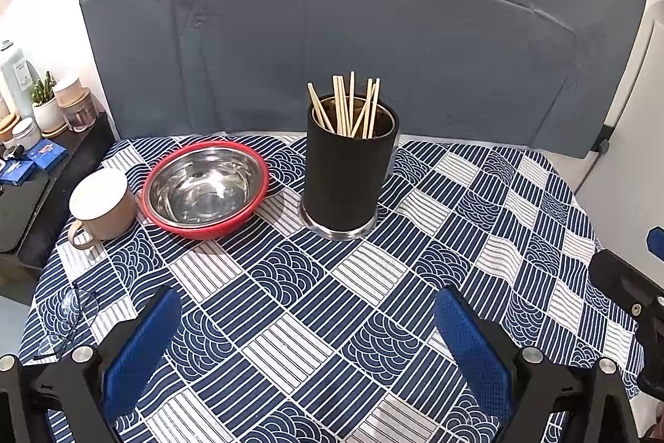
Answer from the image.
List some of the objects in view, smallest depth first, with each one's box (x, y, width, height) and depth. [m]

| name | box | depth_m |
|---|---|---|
| eyeglasses | [32, 282, 67, 79] | 0.332 |
| black cylindrical container | [300, 96, 99, 144] | 0.361 |
| beige mug | [68, 168, 68, 82] | 0.368 |

